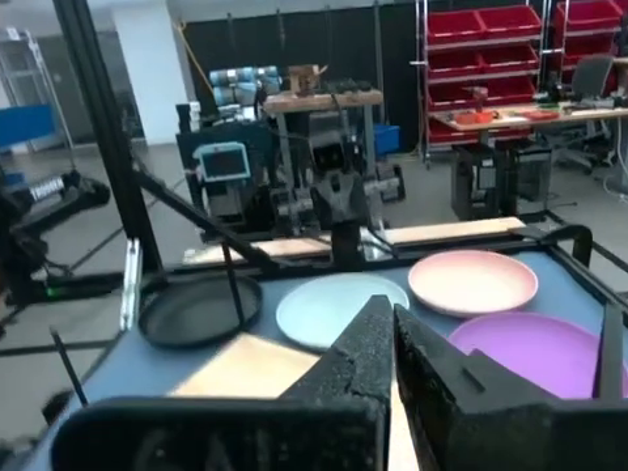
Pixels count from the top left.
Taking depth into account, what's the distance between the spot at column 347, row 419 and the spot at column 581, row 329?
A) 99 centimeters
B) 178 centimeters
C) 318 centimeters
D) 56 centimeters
D
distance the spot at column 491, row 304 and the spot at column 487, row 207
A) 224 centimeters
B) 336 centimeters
A
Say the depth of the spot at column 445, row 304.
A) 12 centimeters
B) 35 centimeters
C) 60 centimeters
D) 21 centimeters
C
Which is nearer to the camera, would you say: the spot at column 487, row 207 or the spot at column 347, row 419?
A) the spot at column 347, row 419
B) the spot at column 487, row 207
A
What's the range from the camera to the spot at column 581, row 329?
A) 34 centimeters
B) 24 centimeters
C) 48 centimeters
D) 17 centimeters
C
